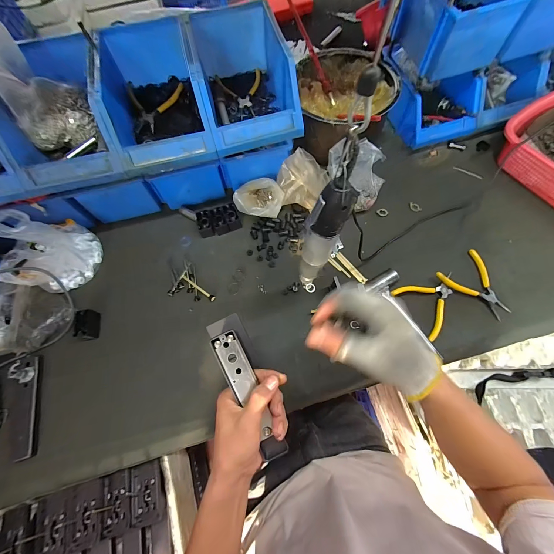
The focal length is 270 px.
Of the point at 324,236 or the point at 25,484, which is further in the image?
the point at 25,484

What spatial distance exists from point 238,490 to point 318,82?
763 millimetres

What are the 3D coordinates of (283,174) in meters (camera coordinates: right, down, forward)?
(0.013, -0.222, 0.577)

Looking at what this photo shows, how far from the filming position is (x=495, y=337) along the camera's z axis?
0.489 meters

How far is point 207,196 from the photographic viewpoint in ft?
2.059

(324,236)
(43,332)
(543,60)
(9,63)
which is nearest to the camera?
(324,236)

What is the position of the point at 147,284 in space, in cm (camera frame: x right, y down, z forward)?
(-26.9, 1.5, 55.4)

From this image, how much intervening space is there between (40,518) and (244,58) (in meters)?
0.899

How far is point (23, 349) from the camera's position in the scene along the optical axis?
48.9cm

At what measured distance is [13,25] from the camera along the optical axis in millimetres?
1283

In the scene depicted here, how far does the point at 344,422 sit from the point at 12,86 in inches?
31.99

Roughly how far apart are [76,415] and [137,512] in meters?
0.190

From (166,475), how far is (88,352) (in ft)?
0.858

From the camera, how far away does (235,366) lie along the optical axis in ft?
1.103

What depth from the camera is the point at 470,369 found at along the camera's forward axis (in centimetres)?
58.1

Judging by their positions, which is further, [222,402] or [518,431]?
[518,431]

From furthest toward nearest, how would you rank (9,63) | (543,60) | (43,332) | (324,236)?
1. (543,60)
2. (43,332)
3. (9,63)
4. (324,236)

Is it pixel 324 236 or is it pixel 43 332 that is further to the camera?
pixel 43 332

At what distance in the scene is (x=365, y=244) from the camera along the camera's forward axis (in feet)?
1.840

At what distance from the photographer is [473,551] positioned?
0.272 m

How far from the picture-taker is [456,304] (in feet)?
1.614

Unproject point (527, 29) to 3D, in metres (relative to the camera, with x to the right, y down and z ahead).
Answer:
(0.465, -0.460, 0.494)

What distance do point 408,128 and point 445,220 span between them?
9.52 inches
